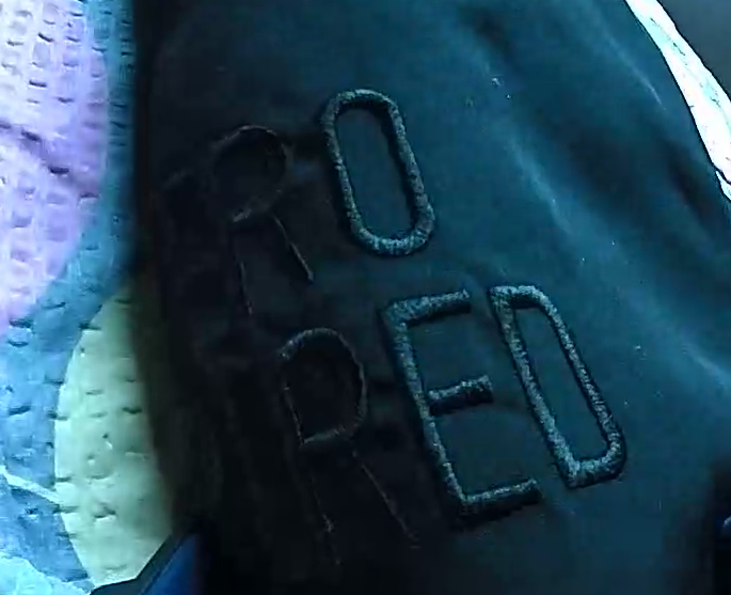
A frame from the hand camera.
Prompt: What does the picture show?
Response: A dark piece of fabric with raised stitched letters lies on a colourful, crinkled cloth.

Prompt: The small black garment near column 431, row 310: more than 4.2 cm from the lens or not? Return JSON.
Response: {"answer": true}

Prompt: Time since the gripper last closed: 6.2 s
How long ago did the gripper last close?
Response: The gripper last closed 6.2 seconds ago.

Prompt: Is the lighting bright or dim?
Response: Dim

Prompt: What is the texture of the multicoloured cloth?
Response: Puckered and crinkled

